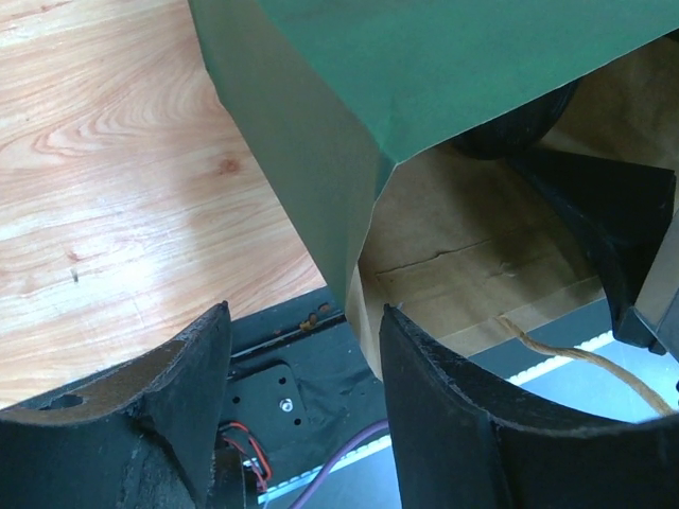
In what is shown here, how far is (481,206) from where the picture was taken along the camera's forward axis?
246mm

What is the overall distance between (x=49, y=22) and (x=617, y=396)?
0.613 m

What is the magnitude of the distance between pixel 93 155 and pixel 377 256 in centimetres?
22.3

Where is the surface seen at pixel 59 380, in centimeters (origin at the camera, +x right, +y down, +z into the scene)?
(-21.0, 9.5, 32.9)

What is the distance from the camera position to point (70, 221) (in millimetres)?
316

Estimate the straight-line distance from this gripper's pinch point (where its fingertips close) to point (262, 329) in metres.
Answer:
0.241

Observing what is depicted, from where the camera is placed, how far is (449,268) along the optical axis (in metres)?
0.225

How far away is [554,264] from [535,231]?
2.0 centimetres

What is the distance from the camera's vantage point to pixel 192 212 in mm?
342

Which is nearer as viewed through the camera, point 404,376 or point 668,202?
point 404,376

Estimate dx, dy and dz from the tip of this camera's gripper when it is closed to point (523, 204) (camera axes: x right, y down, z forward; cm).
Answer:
(10.7, -4.5, 9.9)

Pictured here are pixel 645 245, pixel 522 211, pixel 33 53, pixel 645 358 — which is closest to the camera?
pixel 645 245

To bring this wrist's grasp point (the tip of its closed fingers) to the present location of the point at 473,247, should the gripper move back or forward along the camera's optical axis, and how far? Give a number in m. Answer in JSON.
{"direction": "forward", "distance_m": 0.083}

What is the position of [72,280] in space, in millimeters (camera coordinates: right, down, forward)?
(-195, 19, 322)

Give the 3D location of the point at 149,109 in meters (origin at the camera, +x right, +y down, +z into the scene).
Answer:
(-0.137, -0.104, 0.322)

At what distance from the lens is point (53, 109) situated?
11.91 inches

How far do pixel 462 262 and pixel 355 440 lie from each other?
233mm

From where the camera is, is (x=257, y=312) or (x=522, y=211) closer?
(x=522, y=211)

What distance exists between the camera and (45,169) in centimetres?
30.6

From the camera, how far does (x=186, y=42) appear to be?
323 millimetres

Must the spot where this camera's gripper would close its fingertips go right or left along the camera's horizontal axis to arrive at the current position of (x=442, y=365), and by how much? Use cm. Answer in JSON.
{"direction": "right", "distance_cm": 3.3}

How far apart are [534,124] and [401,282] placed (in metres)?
0.112

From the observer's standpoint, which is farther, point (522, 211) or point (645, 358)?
point (645, 358)

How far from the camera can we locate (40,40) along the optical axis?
0.966 feet

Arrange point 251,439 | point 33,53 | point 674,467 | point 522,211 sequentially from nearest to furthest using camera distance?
point 674,467
point 522,211
point 33,53
point 251,439

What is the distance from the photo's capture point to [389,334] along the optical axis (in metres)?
0.125

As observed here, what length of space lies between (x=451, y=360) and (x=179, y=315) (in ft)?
0.957
